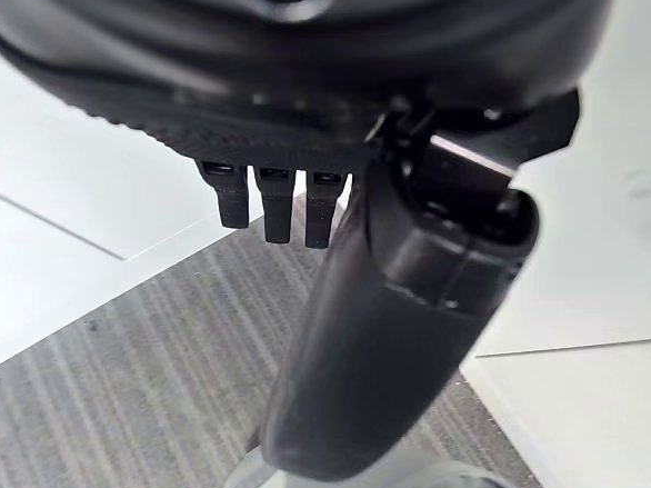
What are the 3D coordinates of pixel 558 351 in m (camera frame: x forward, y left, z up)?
(0.280, -0.197, -0.091)

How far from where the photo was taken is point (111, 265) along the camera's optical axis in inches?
22.35

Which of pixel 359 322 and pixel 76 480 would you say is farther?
pixel 76 480

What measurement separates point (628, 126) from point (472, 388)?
20.80 inches

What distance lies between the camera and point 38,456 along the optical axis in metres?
0.592

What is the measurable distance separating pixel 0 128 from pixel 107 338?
1.525 ft

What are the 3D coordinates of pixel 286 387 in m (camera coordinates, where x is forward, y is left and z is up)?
(0.088, 0.010, -0.038)

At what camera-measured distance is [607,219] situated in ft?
0.529

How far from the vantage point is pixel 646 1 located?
0.330 ft

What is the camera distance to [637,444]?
256 millimetres

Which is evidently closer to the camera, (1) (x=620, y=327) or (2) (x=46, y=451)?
(1) (x=620, y=327)

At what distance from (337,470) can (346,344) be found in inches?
1.43

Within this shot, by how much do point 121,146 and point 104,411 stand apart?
19.70 inches

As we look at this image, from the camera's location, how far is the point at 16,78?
0.898 feet

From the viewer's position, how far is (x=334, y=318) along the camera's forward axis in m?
0.069

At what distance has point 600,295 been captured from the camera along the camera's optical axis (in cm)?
19.6

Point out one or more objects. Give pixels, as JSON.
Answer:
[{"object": "striped grey floor", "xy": [107, 405]}]

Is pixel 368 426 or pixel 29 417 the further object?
pixel 29 417
